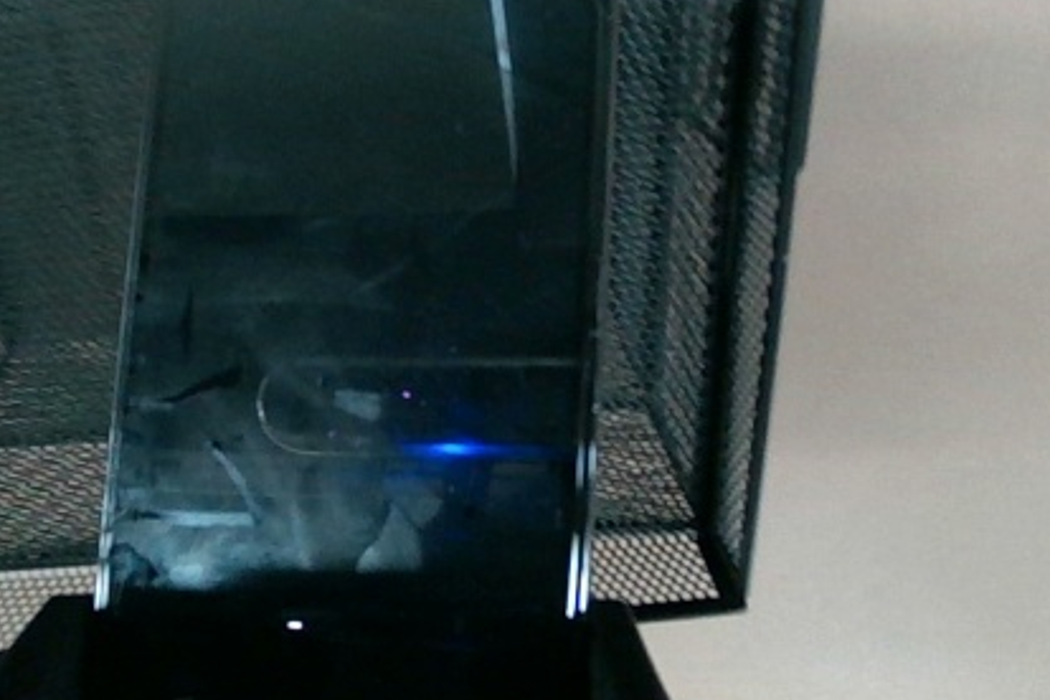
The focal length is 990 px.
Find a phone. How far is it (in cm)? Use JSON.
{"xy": [356, 396], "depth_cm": 14.0}
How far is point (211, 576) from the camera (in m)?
0.138
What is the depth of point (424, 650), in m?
0.135
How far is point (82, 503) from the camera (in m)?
0.295
